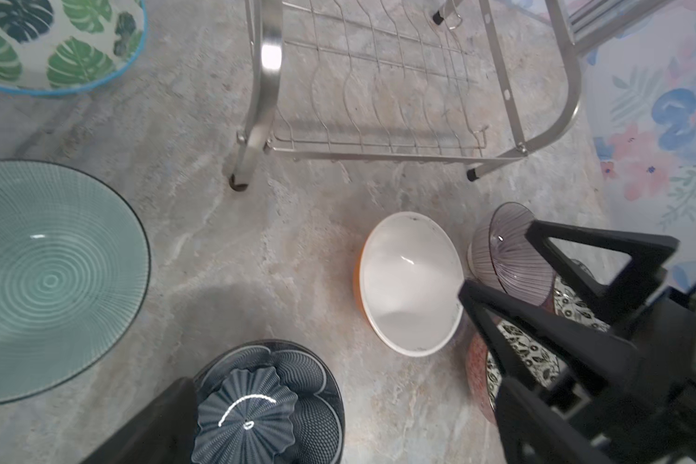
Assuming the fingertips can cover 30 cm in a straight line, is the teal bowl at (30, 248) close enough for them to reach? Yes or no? Yes.
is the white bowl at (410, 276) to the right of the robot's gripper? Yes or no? Yes.
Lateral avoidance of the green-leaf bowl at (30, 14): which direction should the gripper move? right
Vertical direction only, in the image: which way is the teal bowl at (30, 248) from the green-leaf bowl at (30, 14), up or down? down
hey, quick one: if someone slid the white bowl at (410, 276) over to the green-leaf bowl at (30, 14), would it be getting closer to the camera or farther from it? closer
